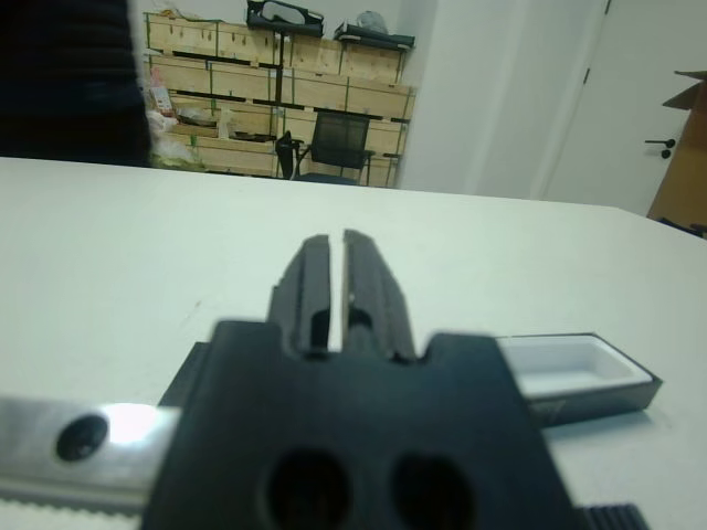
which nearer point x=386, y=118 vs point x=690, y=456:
point x=690, y=456
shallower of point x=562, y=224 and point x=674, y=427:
point x=674, y=427
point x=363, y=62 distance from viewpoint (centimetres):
235.2
